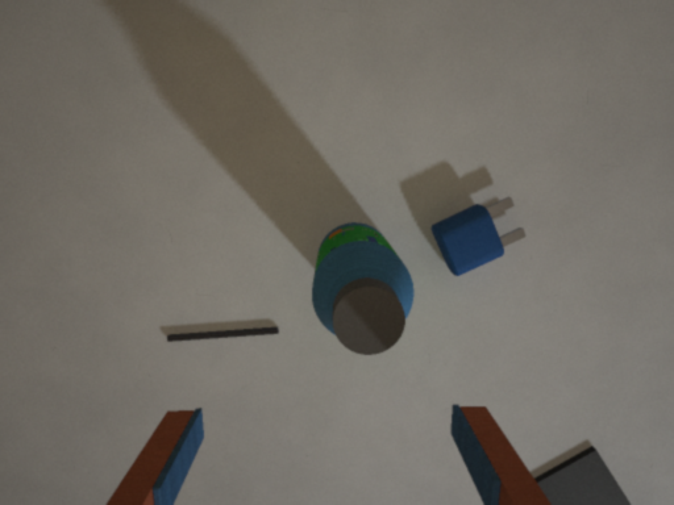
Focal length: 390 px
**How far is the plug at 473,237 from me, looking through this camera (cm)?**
about 24.3 cm

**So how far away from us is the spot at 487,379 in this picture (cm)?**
about 28.9 cm

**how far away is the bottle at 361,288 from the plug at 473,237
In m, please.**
about 0.116 m

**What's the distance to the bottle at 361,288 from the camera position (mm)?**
about 158 mm

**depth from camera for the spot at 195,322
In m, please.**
about 0.276 m

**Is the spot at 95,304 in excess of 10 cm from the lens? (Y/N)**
Y

